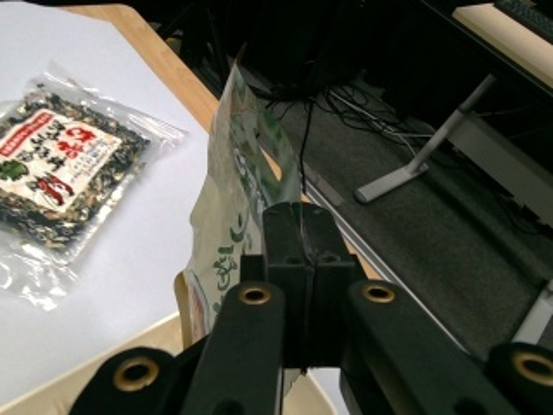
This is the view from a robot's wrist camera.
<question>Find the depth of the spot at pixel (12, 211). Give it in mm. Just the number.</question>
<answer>338</answer>
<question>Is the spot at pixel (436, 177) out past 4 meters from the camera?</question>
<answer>no</answer>
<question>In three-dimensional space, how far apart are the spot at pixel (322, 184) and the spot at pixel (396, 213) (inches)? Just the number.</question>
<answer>13.7</answer>
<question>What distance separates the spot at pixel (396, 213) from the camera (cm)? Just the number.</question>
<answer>162.6</answer>
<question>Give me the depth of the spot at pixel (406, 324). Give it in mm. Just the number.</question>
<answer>63</answer>
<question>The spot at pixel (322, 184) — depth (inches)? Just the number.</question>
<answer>62.0</answer>
